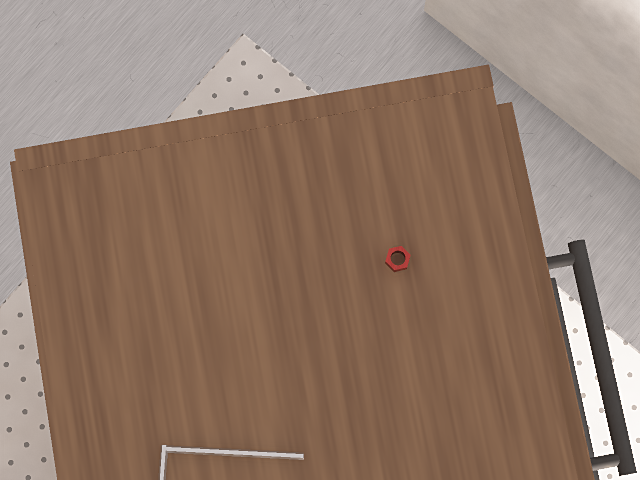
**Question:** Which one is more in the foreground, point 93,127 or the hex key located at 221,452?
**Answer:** the hex key located at 221,452

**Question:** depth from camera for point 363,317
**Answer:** about 896 millimetres

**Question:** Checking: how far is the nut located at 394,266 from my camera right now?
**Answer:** about 895 millimetres

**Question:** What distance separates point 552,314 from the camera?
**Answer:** about 911 millimetres

